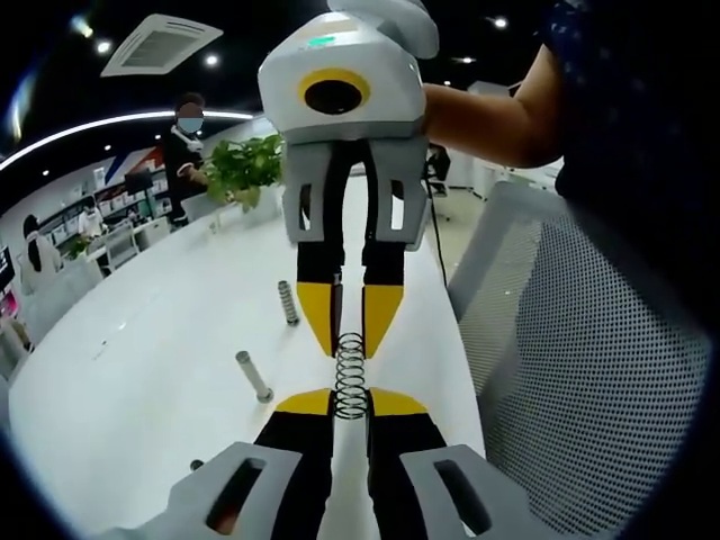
**How far into the scene is the spot at (552, 196), counting from the camera, in meters?**
0.169

**Which is farther from the spot the photo was taken from, the spot at (201, 278) or the spot at (541, 255)?**
spot at (201, 278)

**Estimate the distance that separates the spot at (552, 196) and the spot at (201, 278). In meters, please.**
0.594

**Where along the depth axis is the spot at (285, 232), counting from the camera, in meters?**
0.628

**Nearer to camera: the spot at (215, 116), or the spot at (214, 178)?**
spot at (214, 178)

**What is the depth value of the spot at (153, 279), in meters?**
0.468

